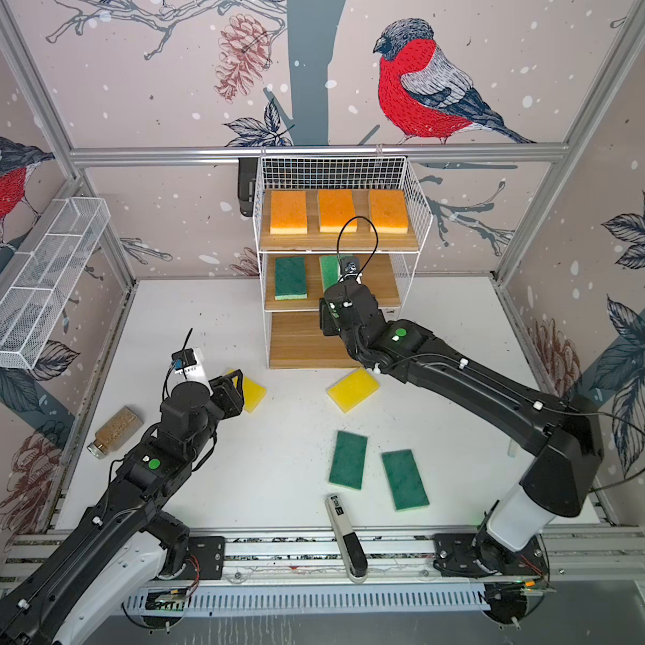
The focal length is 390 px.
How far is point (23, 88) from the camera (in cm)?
81.0
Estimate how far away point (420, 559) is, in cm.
75.7
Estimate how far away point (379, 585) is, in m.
0.72
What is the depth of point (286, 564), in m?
0.74
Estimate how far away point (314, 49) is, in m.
0.82
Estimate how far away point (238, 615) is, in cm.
69.0
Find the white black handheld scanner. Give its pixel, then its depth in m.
(355, 562), 0.692 m
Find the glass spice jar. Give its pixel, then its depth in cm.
(122, 426), 87.8 cm
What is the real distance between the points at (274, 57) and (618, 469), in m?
1.13
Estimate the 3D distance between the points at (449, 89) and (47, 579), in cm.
109.3
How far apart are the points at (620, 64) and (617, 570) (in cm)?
98.7
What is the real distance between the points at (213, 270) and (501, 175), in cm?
86.6
